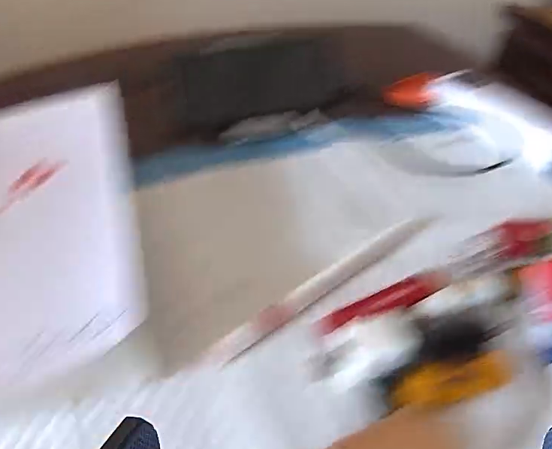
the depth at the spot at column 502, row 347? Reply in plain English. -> I'd say 23.7 cm.
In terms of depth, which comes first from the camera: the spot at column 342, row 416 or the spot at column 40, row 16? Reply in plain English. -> That's the spot at column 342, row 416.
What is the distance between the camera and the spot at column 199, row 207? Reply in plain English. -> Roughly 33.1 cm from the viewpoint.
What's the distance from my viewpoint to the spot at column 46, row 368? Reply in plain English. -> Roughly 19.1 cm from the viewpoint.
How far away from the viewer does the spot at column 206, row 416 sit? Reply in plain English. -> Depth: 20.8 cm.
